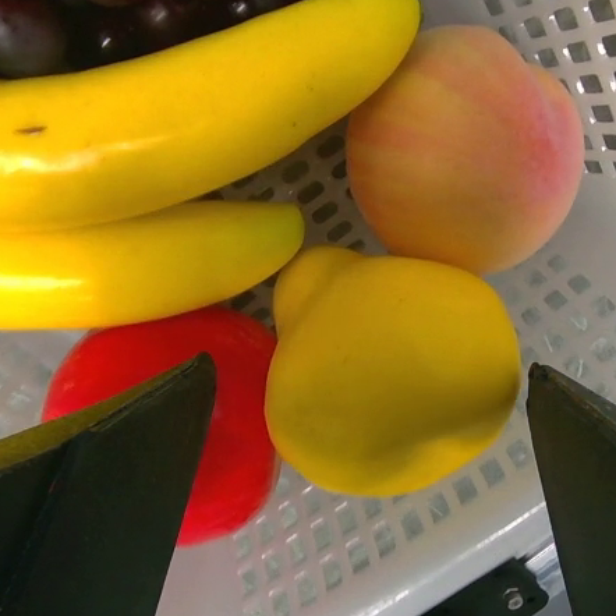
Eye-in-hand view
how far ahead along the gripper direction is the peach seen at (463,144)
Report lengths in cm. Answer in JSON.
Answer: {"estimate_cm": 4.0}
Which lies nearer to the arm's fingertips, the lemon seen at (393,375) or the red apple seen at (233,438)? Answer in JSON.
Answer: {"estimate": "lemon"}
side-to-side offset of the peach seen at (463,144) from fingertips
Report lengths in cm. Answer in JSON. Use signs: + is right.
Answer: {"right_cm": 2.4}
